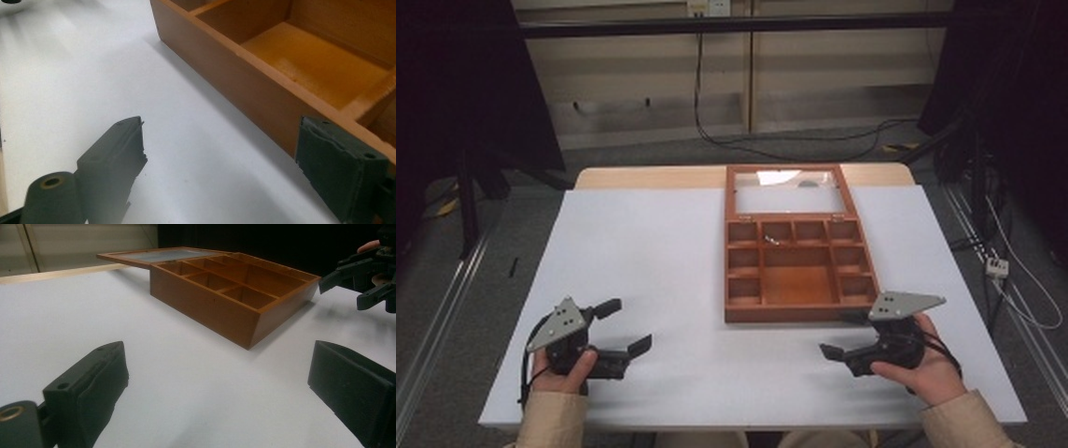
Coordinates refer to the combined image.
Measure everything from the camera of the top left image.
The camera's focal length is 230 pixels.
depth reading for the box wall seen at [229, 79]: 0.161 m
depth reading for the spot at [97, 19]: 0.299 m
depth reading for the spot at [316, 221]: 0.118 m
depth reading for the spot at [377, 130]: 0.145 m
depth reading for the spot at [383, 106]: 0.127 m
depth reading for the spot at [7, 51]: 0.274 m
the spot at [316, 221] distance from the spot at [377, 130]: 0.076 m
